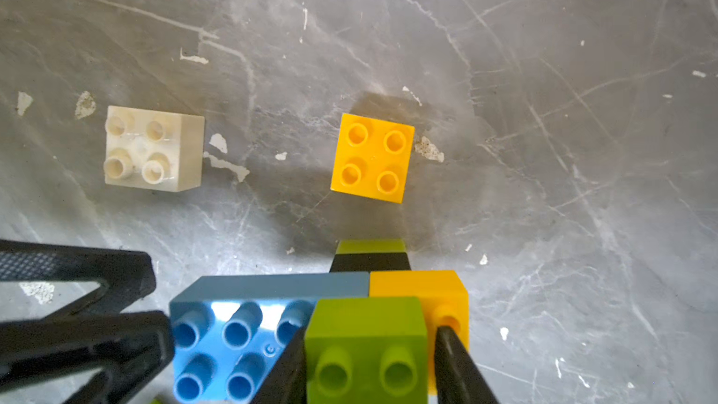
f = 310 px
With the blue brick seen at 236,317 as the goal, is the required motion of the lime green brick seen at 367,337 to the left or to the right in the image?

left

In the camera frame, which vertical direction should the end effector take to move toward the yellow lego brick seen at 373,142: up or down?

up

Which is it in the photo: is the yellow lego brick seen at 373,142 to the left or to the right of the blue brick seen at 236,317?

right

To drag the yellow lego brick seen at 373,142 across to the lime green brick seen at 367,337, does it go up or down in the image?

down

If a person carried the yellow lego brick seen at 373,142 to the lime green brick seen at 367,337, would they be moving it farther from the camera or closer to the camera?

closer

